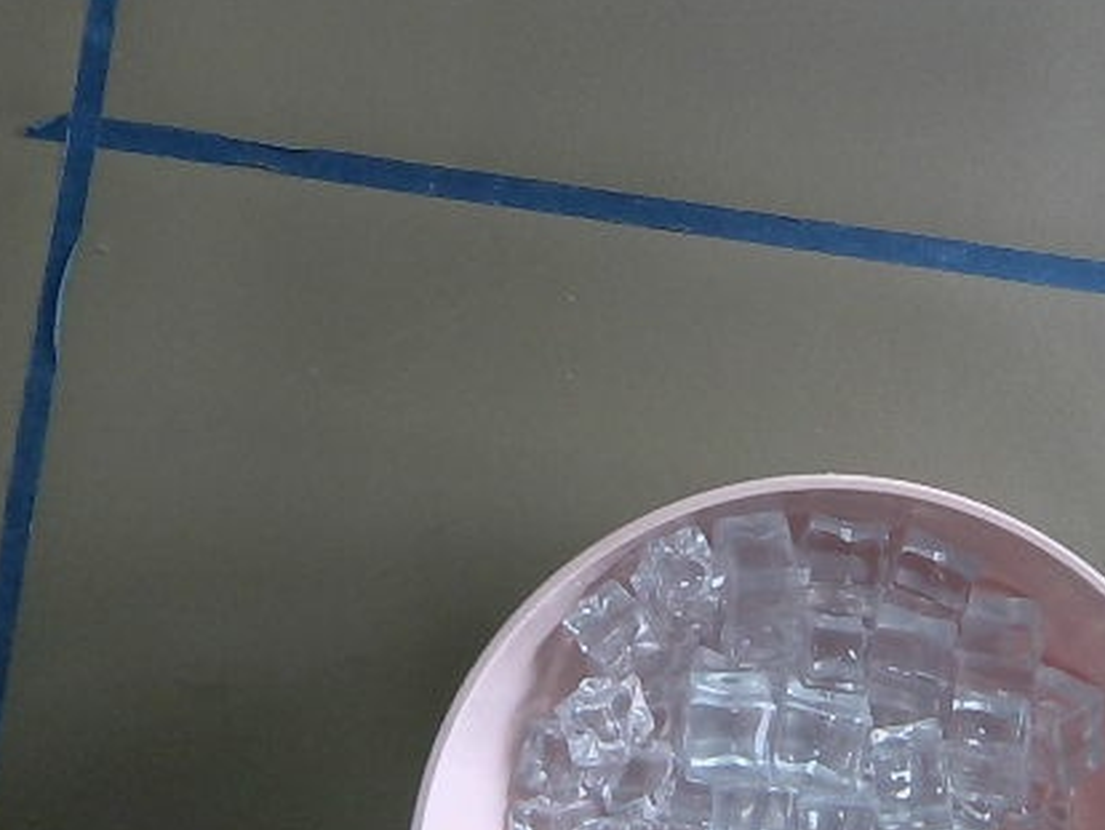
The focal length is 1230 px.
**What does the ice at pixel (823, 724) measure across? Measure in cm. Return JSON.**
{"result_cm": 2.4}

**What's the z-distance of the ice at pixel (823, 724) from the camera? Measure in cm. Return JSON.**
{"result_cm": 33.7}

